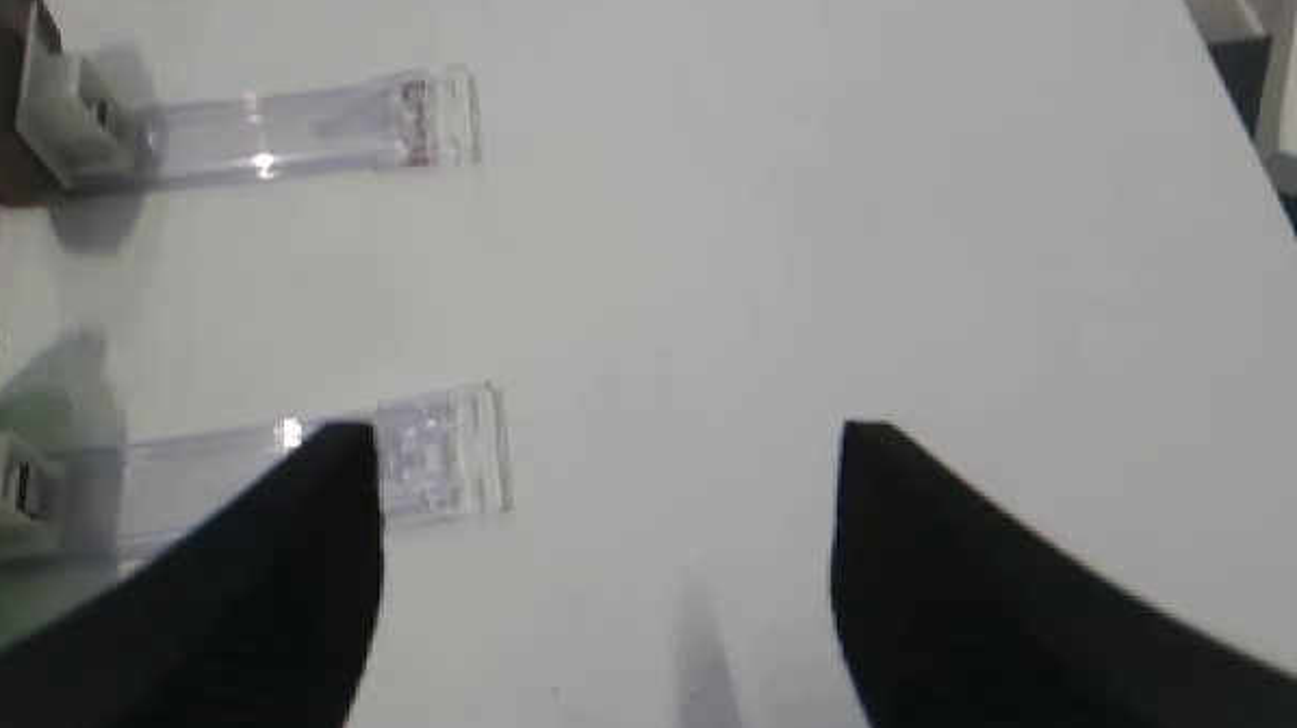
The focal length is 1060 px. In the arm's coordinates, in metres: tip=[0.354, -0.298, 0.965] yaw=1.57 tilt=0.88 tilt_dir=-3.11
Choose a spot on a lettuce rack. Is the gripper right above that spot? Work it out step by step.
Lettuce rack: at (235, 462)
Going straight down, the gripper lands at: (621, 702)
Gap right in the image ≈ -0.116 m
Gap up in the image ≈ 0.067 m
Image right, in the arm's axes = (cos(yaw), sin(yaw)) = (cos(1.57), sin(1.57)) = (0.001, 1.000)
Image up, in the arm's axes = (-sin(yaw), cos(yaw)) = (-1.000, 0.001)
Move = gap right × image right + gap up × image up = -0.116 × (0.001, 1.000) + 0.067 × (-1.000, 0.001) = (-0.067, -0.116) m
Goal = tip + move = (0.354, -0.298) + (-0.067, -0.116) = (0.287, -0.414) m
Distance to move = √((-0.067)² + (-0.116)²) = 0.134 m
Lined up (within 0.02 m)? 0.134 ≥ 0.02, so no
